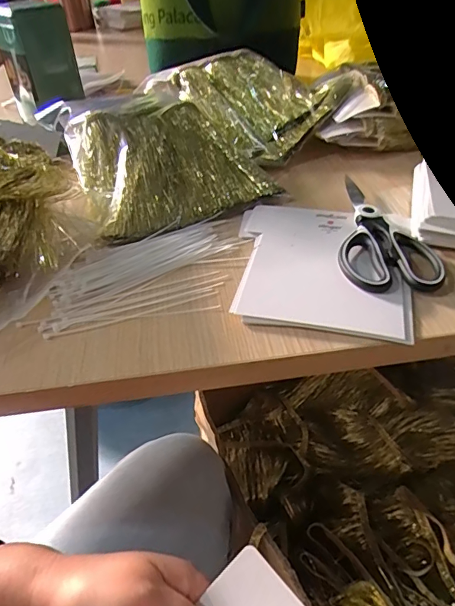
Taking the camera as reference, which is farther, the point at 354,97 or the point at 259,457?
the point at 259,457

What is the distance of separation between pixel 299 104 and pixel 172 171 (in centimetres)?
22.2

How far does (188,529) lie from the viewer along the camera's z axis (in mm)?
455

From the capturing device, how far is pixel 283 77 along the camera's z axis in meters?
0.628

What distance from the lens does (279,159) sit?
0.563m

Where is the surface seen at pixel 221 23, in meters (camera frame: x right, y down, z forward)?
(-0.010, -0.439, 0.705)

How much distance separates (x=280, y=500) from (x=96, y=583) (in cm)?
49.2

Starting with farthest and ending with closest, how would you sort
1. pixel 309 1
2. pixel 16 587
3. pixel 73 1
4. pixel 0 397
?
pixel 73 1 > pixel 309 1 > pixel 0 397 > pixel 16 587

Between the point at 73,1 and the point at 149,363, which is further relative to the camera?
the point at 73,1

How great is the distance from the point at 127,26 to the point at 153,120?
1.048m

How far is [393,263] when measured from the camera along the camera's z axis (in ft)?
1.282

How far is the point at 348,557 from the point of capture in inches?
23.59

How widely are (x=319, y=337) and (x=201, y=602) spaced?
18.9 centimetres

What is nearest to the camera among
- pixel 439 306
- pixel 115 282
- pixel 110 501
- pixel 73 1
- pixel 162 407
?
pixel 439 306

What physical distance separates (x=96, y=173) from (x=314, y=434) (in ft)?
1.682

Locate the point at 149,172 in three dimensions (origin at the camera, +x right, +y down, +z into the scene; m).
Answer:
(-0.084, -0.141, 0.482)

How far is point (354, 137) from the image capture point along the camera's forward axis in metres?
0.566

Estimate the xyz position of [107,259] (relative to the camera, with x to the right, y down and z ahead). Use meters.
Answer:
(-0.111, -0.040, 0.418)

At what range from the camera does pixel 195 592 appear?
0.260 meters

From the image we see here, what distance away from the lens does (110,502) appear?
0.444m

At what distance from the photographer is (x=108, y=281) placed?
1.309ft

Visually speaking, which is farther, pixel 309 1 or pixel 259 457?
pixel 309 1

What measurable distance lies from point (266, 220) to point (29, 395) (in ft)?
0.910
